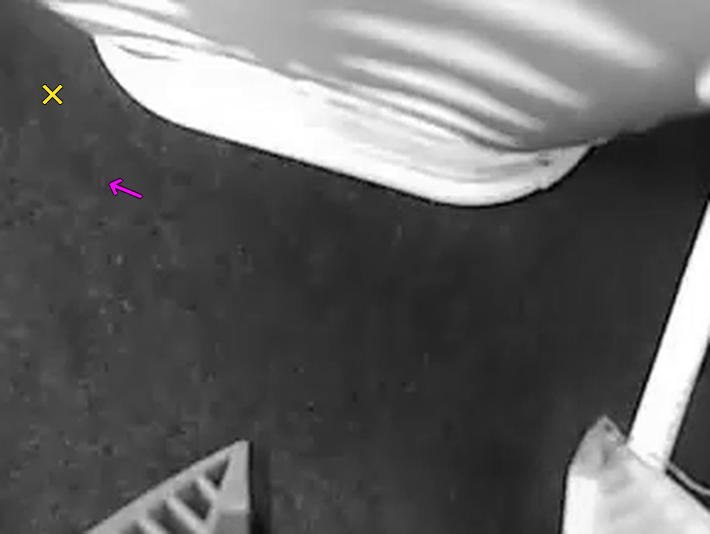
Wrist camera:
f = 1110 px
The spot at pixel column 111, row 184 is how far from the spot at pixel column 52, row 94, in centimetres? 1.4
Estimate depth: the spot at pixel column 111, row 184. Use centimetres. 14.5
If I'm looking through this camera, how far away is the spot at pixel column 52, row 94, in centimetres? 14.3
